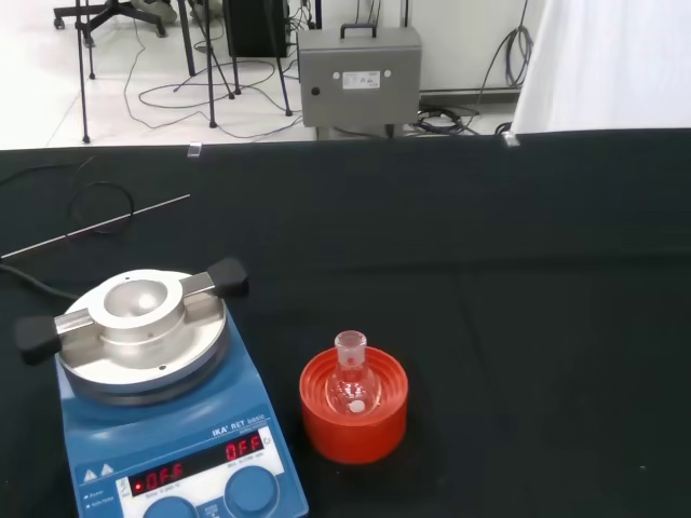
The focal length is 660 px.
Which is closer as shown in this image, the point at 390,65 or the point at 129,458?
the point at 129,458

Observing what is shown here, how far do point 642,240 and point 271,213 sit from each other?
47.2 cm

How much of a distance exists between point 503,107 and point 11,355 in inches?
91.40

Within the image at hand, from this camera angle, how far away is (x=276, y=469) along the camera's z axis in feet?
1.685

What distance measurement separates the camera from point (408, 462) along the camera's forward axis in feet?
1.859

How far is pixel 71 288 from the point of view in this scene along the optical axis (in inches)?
29.55

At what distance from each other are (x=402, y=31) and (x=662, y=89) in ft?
3.609

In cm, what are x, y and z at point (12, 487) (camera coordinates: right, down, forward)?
(-27.7, 18.8, 54.8)

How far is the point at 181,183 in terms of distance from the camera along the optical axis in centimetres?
93.4

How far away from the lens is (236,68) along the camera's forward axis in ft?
9.430

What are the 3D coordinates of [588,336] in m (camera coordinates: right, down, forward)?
(0.250, 0.079, 0.690)

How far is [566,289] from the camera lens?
2.458 ft

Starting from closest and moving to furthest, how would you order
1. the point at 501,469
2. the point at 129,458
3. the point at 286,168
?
the point at 129,458, the point at 501,469, the point at 286,168

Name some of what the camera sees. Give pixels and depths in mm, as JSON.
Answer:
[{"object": "red stand", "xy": [354, 441], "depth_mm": 548}, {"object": "flask", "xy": [351, 379], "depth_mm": 562}]

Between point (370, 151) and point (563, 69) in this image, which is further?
point (563, 69)

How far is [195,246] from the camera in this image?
817 millimetres

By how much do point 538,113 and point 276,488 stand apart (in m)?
1.568

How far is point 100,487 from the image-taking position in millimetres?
492
